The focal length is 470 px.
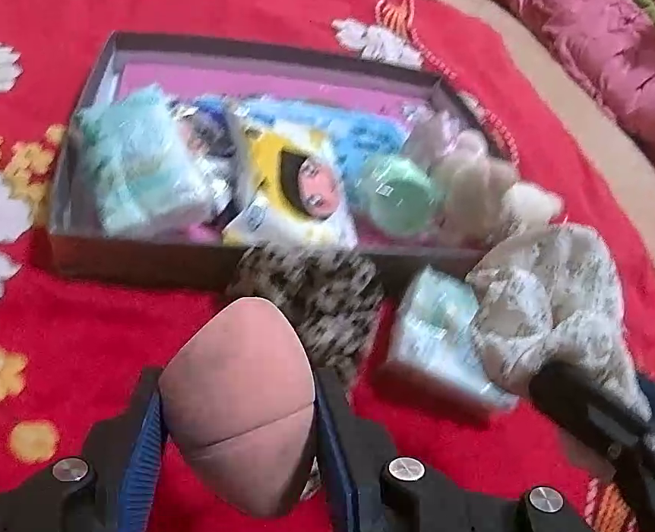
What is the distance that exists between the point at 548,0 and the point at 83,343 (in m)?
1.05

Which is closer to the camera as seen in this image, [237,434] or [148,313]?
[237,434]

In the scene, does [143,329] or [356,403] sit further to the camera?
[356,403]

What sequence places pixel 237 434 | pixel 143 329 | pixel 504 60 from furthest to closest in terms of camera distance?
pixel 504 60
pixel 143 329
pixel 237 434

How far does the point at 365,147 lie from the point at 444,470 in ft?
0.75

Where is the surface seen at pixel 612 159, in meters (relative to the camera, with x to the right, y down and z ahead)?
(0.415, -0.145, 0.570)

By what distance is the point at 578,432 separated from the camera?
0.12 metres

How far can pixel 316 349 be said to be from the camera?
7.52 inches

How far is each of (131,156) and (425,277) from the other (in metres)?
0.16

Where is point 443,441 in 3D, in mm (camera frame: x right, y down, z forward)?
(60, 86, 217)

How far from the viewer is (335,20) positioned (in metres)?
0.48

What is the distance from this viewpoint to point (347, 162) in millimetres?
320

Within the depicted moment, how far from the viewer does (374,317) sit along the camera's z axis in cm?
23.5

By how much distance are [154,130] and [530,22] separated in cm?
95.8

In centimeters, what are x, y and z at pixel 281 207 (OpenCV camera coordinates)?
(-2.3, -3.0, 23.9)

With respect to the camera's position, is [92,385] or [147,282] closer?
[92,385]

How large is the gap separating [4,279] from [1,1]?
34.8 cm

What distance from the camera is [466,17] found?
2.132ft

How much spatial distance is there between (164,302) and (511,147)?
1.179 feet

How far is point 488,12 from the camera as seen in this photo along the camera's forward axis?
833 mm

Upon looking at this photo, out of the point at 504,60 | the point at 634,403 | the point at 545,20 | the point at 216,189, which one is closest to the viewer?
the point at 634,403

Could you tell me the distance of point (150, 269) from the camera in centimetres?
20.2

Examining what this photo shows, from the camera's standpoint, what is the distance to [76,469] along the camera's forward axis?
70 mm
